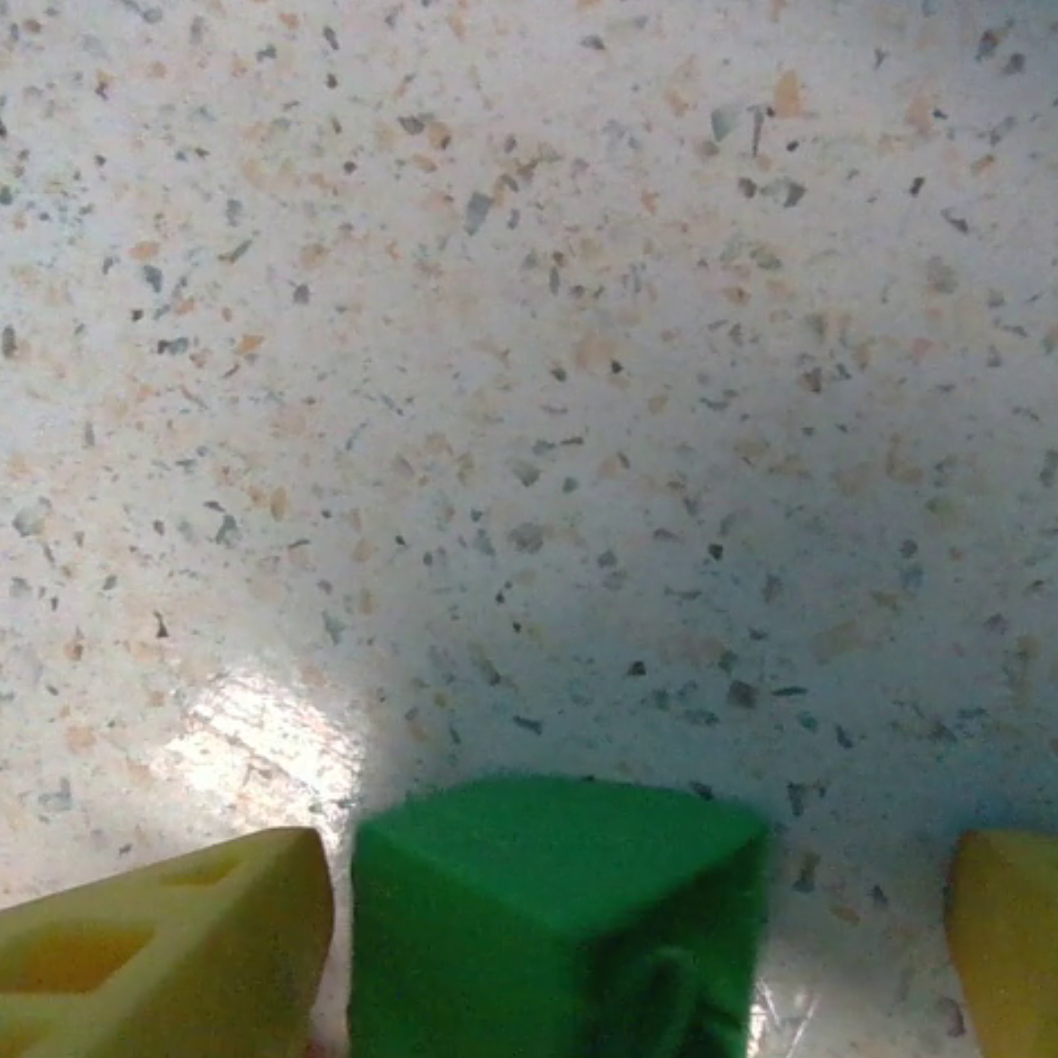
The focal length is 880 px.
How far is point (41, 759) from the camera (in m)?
0.111
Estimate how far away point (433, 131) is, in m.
0.095
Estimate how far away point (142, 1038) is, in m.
0.060
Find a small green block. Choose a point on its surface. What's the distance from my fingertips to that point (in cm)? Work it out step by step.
Where the fingertips would meet: pixel (637, 872), depth ≈ 9.3 cm
Small green block: pixel (554, 928), depth ≈ 7.3 cm
Forward = object depth - fingertip depth = 7.3 - 9.3 = -2.0 cm
Right of the fingertips ≈ -0.7 cm
Down from the fingertips ≈ -0.3 cm
Straight-line distance = √(forward² + right² + down²) = √((-2.0)² + (-0.7)² + (-0.3)²) = 2.1 cm
